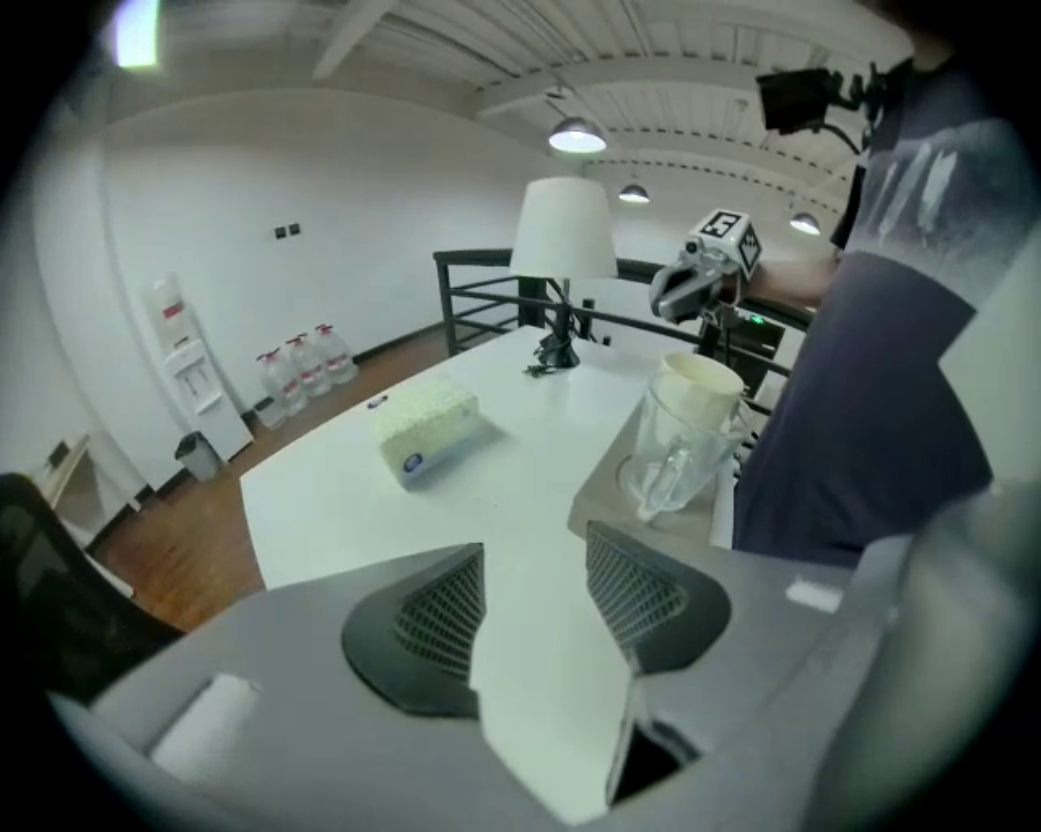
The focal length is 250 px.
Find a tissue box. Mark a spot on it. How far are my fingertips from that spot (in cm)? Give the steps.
Where the fingertips would meet: at (544, 523), depth ≈ 11.0 cm
Tissue box: at (420, 423), depth ≈ 26.4 cm
Ahead = object depth − fingertip depth = 26.4 − 11.0 = 15.4 cm
Right of the fingertips ≈ -12.9 cm
Down from the fingertips ≈ -3.9 cm
Straight-line distance = √(ahead² + right² + down²) = √(15.4² + (-12.9)² + (-3.9)²) = 20.5 cm
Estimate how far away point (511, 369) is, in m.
0.528
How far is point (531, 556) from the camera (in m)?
0.221
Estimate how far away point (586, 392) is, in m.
0.468
